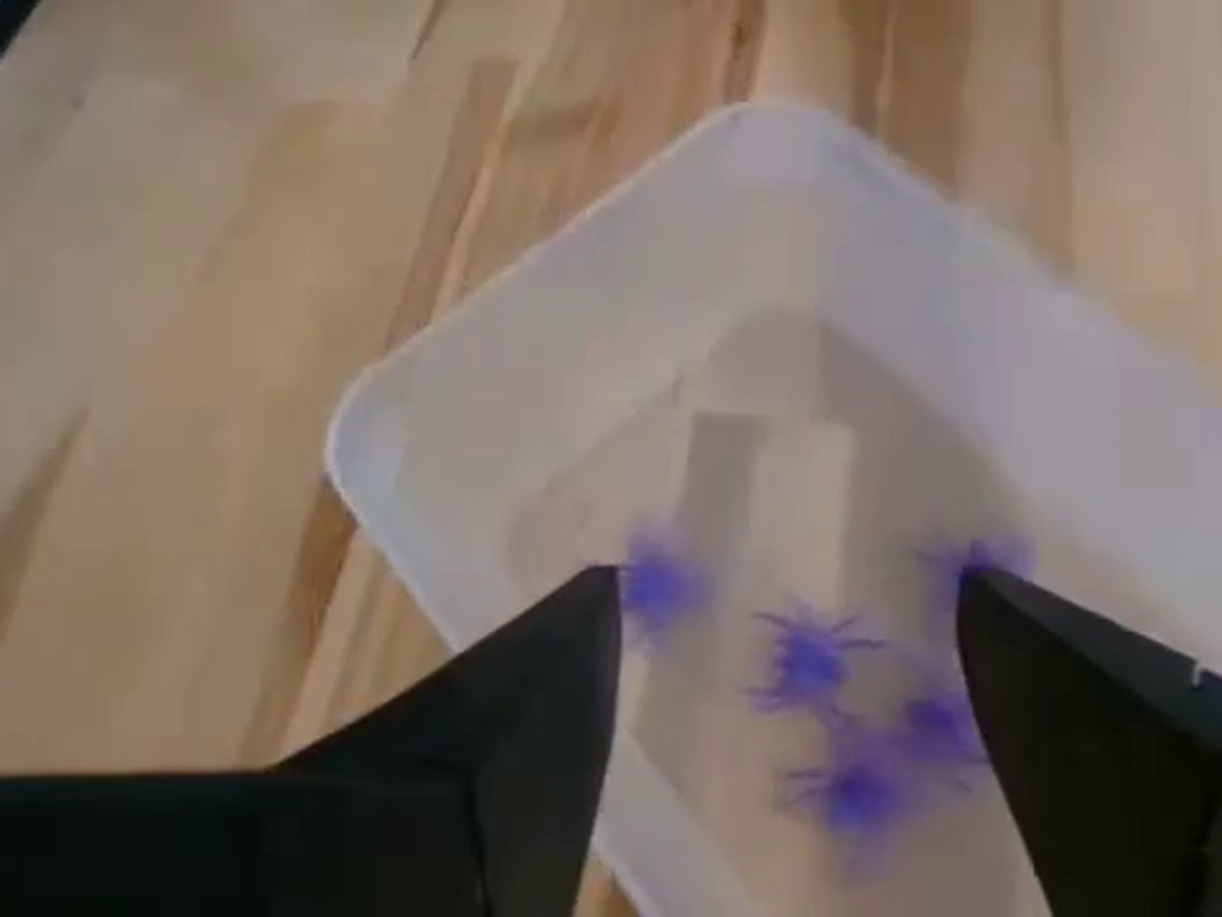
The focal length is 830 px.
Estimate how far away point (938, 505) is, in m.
0.201
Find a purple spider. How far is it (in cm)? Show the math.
Pixel: (665, 584)
Endpoints: (627, 545), (683, 617)
Apparent size = √((683 - 627)² + (617 - 545)²) = 91 px
True size ≈ 2.3 cm
Distance from the camera = focal length · true size / apparent size = 830 · 2.3 / 91 = 21.0 cm
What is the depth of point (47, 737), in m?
0.209
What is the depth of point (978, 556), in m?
0.195
